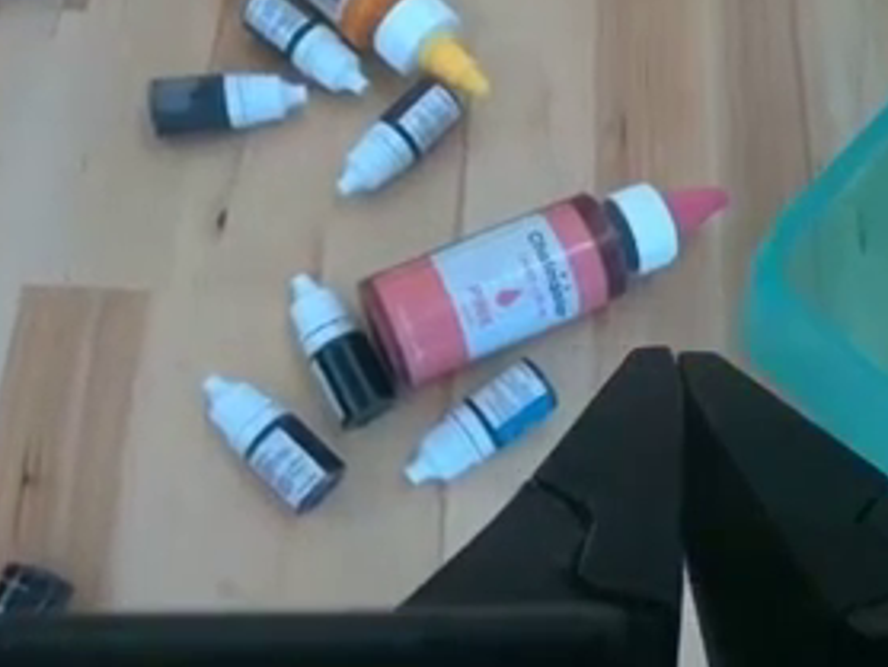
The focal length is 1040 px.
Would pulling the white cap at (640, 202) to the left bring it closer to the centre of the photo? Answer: yes
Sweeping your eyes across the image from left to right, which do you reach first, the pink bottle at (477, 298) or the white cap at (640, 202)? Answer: the pink bottle
